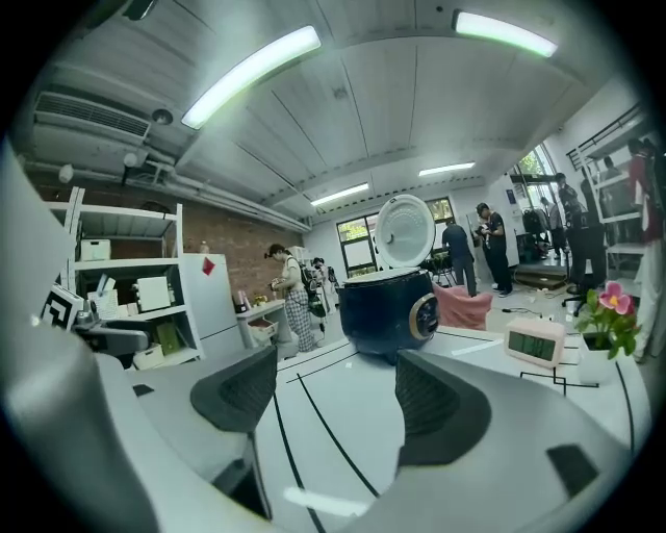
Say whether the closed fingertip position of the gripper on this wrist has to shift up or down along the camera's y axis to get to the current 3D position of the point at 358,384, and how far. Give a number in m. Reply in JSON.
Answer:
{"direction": "down", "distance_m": 0.201}

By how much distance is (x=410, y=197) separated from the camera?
465 millimetres

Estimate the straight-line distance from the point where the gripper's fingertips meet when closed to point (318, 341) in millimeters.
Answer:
2654

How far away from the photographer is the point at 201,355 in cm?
109.3

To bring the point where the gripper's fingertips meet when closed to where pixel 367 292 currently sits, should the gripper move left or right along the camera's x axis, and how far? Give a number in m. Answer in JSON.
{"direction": "right", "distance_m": 0.090}

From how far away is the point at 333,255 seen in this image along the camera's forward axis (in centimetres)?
483.1

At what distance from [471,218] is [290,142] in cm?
455.3

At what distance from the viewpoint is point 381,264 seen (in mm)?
4508

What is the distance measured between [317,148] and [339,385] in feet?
8.937

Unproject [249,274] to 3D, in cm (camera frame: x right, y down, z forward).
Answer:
(-155.1, 4.7, 270.7)

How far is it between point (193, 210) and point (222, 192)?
20.73 inches

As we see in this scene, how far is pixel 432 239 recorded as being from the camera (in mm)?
429

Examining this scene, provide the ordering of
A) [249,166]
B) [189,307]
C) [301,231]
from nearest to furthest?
1. [189,307]
2. [249,166]
3. [301,231]

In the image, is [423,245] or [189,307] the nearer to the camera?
[423,245]

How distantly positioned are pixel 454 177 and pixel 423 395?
5.221 m

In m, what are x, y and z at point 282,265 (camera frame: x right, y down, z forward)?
(-1.243, -0.142, 3.756)

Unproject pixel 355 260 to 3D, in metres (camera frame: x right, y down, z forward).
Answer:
(0.676, -0.333, 4.732)

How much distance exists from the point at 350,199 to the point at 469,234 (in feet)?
11.094

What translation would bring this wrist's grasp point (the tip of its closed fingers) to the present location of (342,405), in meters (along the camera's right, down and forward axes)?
(0.026, 0.208, 0.146)

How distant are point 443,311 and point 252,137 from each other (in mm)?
2850

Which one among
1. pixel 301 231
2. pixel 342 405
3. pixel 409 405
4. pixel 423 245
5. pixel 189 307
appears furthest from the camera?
pixel 301 231

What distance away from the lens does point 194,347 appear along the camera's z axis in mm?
1094

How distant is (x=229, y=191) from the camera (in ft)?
7.957

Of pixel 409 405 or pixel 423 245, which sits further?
pixel 423 245

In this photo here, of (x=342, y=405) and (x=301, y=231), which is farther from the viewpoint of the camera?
(x=301, y=231)

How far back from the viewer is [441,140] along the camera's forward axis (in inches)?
76.05

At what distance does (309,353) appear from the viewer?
509 millimetres
